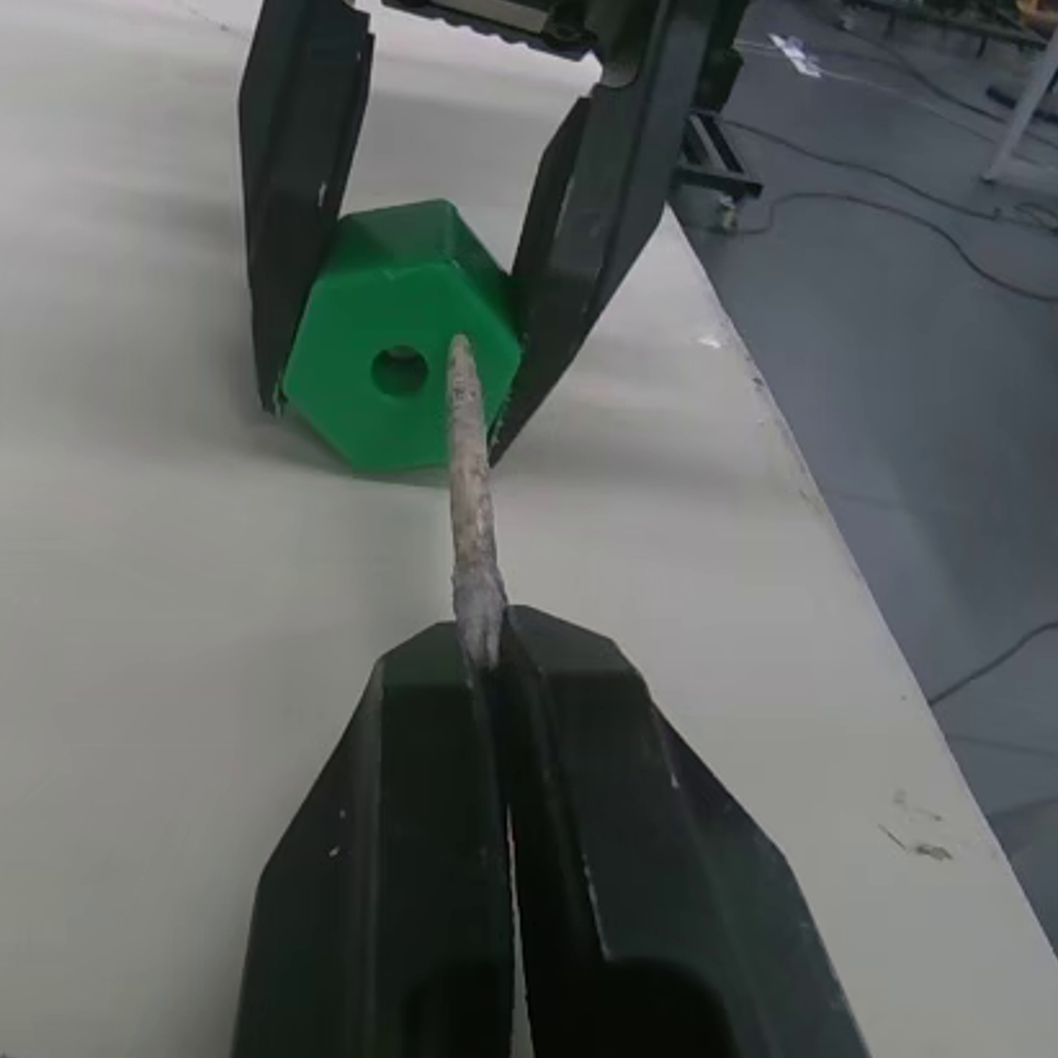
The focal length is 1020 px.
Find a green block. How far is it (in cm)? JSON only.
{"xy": [408, 279], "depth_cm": 12.6}
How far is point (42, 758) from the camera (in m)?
0.103
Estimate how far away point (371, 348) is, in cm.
13.1
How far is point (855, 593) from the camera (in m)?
0.148
